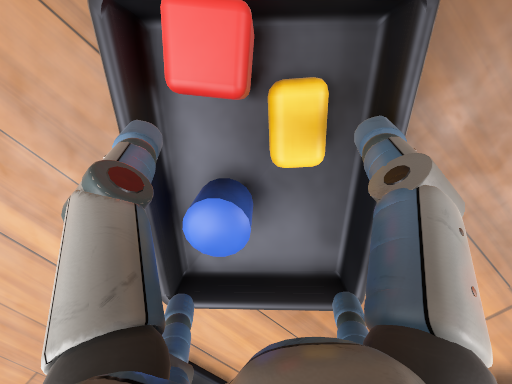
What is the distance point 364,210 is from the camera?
185 millimetres

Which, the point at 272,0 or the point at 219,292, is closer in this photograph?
the point at 272,0

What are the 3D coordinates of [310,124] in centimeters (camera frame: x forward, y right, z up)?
(14.3, 3.6, 4.4)

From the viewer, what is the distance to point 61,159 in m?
0.212

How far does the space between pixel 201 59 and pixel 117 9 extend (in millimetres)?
68

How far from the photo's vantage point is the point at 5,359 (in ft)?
1.127

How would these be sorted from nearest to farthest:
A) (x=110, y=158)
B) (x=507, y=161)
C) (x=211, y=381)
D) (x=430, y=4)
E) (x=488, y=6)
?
(x=110, y=158) → (x=430, y=4) → (x=488, y=6) → (x=507, y=161) → (x=211, y=381)

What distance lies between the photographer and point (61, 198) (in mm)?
229

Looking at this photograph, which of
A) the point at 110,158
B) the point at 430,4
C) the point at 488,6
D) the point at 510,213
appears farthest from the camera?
the point at 510,213

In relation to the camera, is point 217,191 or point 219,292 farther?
point 219,292

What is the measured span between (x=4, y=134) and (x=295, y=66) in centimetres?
27.1

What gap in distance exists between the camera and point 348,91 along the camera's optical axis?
0.171 meters

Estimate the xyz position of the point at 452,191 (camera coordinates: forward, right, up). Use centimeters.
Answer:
(6.8, 6.2, 0.0)

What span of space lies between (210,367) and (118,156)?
381 mm

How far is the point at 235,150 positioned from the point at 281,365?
17.5 cm

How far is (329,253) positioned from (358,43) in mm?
188

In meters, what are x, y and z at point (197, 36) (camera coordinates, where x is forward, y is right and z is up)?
(0.118, -0.032, 0.084)

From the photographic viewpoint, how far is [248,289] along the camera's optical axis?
0.744 feet

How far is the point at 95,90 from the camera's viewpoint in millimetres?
187

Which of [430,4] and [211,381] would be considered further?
[211,381]

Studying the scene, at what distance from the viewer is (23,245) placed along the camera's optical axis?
0.835 feet

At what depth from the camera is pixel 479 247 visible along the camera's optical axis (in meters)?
0.238

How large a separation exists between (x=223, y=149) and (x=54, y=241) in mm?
232
